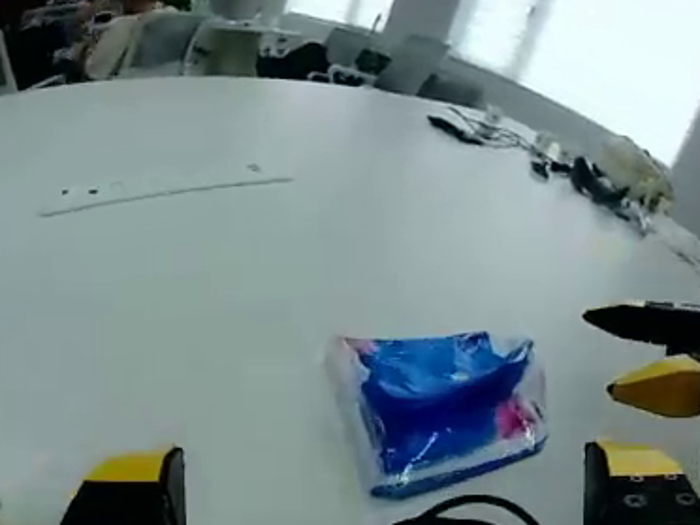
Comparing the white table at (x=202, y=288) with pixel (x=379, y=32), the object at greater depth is pixel (x=379, y=32).
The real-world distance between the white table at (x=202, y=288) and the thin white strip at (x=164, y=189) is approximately 168 mm.
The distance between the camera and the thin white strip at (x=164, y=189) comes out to 386 mm.
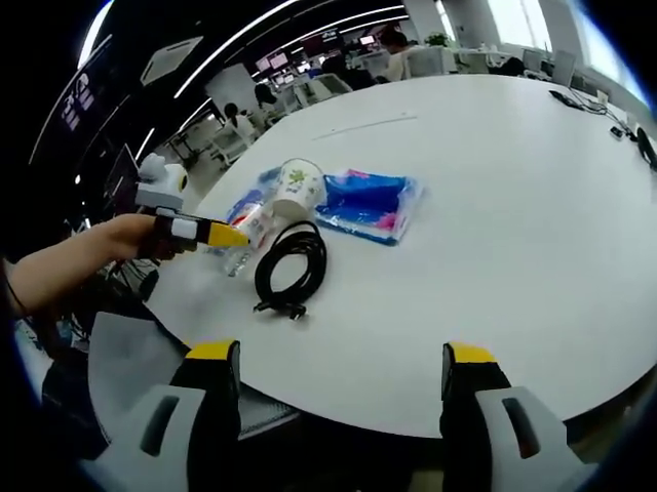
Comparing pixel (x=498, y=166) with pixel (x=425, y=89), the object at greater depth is pixel (x=425, y=89).
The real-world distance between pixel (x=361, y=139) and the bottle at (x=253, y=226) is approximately 304 mm.
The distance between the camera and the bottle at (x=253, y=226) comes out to 305 mm.
